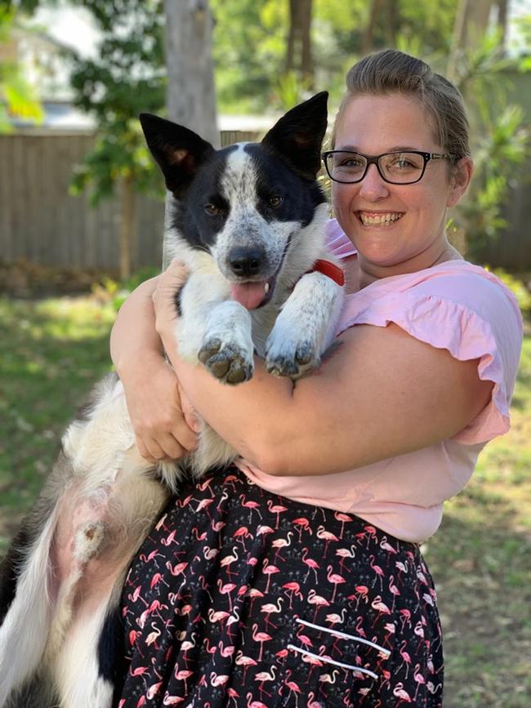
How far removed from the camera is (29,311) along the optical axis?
11117 mm

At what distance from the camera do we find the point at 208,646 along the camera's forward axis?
6.12 ft

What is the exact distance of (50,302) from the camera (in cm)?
1187

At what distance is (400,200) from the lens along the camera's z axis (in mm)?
2051

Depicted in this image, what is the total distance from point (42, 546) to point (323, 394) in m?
1.12

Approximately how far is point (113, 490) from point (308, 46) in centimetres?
1329

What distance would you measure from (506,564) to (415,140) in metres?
3.51

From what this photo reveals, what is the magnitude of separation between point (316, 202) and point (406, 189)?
17.4 inches

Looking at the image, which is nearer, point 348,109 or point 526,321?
point 348,109

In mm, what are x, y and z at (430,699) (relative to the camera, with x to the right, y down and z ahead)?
(375, 782, 1974)

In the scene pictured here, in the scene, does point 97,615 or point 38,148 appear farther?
point 38,148

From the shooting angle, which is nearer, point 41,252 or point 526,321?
point 526,321

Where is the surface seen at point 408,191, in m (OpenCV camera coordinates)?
(0.33, -0.38, 2.03)

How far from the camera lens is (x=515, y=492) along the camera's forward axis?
5.88 metres

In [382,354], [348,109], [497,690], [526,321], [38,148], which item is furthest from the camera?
[38,148]

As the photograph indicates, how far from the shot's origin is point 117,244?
14570 mm

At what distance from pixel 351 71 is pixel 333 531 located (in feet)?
3.72

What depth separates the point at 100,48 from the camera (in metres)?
11.8

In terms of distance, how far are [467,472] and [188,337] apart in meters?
0.71

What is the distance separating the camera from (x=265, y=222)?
2.26 m

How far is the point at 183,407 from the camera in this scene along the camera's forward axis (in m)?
2.03

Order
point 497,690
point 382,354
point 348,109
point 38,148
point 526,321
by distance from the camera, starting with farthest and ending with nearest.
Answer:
point 38,148 > point 526,321 > point 497,690 > point 348,109 > point 382,354

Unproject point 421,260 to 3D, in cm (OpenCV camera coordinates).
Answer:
(38, -23, 214)
